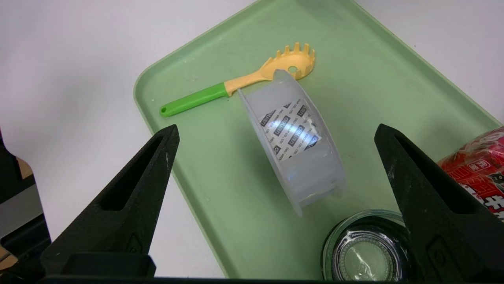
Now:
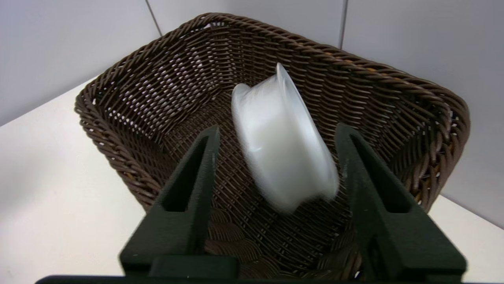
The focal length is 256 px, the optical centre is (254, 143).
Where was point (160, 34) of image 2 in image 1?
out of view
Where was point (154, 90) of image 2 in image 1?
out of view
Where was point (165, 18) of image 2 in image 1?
out of view
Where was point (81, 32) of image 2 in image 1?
out of view
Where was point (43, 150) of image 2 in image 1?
out of view
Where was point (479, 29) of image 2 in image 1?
out of view
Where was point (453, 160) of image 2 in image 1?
out of view
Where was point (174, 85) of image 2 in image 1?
out of view
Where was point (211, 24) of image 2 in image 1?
out of view
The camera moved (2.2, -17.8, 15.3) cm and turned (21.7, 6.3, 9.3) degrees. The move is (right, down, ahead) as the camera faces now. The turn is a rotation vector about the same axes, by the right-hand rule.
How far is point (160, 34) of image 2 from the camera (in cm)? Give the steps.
In image 1: out of view, so can't triangulate
Depth ≈ 51.5 cm
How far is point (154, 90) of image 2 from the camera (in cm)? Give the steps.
In image 1: out of view, so can't triangulate
Depth ≈ 30.1 cm
